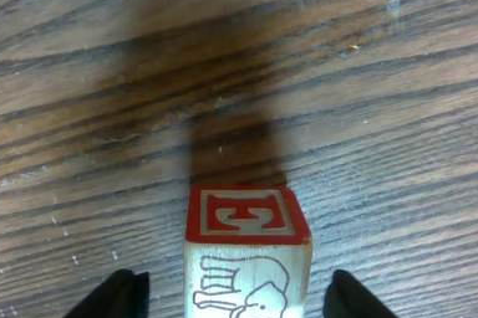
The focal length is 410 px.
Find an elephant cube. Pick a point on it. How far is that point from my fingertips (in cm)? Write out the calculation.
Where the fingertips would meet: at (218, 292), depth ≈ 9.5 cm
Elephant cube: at (248, 231), depth ≈ 9.5 cm
Ahead = object depth - fingertip depth = 9.5 - 9.5 = 0.0 cm
Right of the fingertips ≈ 0.7 cm
Down from the fingertips ≈ -1.5 cm
Total distance = sqrt(ahead^2 + right^2 + down^2) = sqrt(0.0^2 + 0.7^2 + (-1.5)^2) = 1.7 cm
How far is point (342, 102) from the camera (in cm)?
11.1
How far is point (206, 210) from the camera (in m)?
0.103
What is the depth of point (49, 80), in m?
0.107
